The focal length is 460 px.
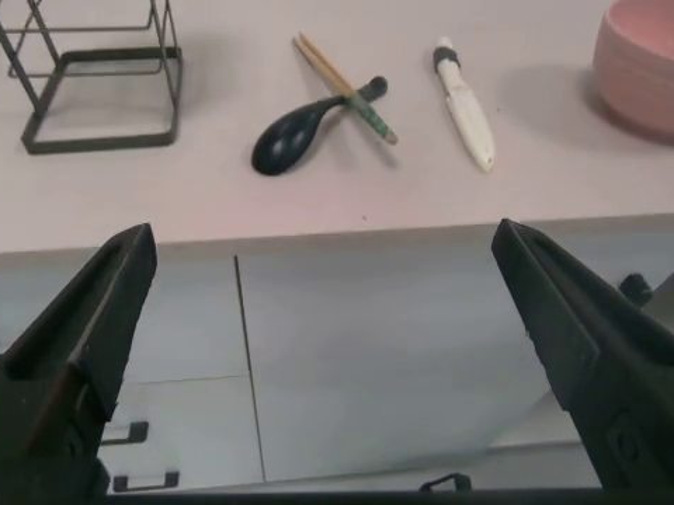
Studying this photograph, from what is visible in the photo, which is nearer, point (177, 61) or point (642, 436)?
point (642, 436)

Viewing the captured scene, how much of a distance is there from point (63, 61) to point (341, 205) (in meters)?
0.322

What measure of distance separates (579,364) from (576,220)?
26.9 centimetres

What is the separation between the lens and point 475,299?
0.429 metres

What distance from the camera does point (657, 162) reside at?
38.7cm

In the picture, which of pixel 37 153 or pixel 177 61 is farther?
pixel 177 61

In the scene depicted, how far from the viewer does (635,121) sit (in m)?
0.396

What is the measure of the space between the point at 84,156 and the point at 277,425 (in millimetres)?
447

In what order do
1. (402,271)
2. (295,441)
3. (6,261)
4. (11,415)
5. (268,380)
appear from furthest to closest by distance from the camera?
(295,441) > (268,380) > (402,271) > (6,261) > (11,415)

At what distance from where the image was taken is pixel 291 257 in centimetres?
32.8

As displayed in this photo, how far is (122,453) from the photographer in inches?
25.33

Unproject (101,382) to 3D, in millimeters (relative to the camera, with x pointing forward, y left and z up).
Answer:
(85, 46, -25)

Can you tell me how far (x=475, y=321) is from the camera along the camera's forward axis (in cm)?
46.8

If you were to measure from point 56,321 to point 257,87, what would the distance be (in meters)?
0.371

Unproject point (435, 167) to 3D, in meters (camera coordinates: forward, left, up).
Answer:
(0.357, -0.073, 0.064)

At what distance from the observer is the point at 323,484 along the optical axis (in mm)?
935

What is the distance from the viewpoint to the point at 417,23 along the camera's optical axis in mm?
540

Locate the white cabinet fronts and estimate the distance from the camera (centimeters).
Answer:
[378,351], 48.9 centimeters
